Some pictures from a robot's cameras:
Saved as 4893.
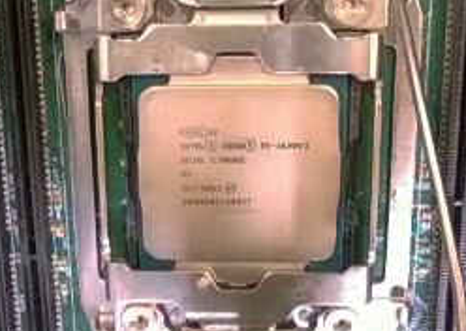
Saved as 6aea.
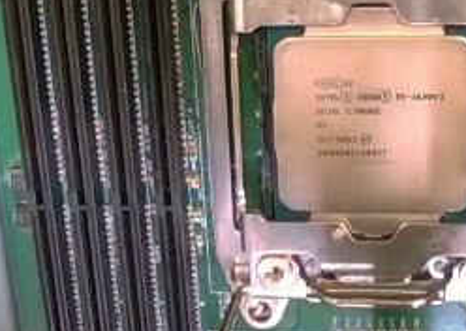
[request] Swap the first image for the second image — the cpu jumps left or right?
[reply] right
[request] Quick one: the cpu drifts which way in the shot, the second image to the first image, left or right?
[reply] left
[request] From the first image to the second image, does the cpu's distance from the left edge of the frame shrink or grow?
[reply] grow
